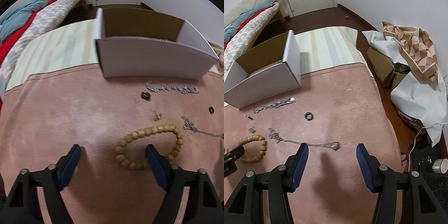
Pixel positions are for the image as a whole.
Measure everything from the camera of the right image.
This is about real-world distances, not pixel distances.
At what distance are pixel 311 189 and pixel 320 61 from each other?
0.779ft

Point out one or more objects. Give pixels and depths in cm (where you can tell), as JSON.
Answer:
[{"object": "cardboard box", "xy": [381, 66], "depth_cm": 58.4}, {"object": "striped cloth", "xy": [329, 47], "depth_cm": 23.9}, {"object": "thin silver necklace", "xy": [335, 145]}, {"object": "silver chain bracelet", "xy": [274, 106]}, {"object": "dark ring", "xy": [309, 116]}, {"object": "pink cloth", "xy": [342, 102], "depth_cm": 18.0}]

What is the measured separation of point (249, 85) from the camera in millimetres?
148

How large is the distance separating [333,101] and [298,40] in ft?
0.781

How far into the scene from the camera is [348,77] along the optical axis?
199 mm

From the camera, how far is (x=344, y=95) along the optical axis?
0.608 ft

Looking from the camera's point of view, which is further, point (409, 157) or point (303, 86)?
point (409, 157)

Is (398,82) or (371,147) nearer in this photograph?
(371,147)

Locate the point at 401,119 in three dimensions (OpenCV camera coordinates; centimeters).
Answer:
(39.1, 3.9, 58.8)

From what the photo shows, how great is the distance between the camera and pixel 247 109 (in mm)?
195

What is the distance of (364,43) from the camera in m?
0.886

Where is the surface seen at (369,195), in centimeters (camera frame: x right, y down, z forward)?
(4.8, 11.7, 12.3)

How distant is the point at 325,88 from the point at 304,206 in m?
0.199

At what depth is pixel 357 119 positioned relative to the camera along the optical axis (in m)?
0.167

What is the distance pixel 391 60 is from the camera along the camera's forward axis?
51.6 centimetres

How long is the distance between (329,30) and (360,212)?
429mm

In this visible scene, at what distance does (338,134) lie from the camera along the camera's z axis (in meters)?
0.161

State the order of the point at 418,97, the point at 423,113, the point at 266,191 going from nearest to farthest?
the point at 266,191 → the point at 423,113 → the point at 418,97
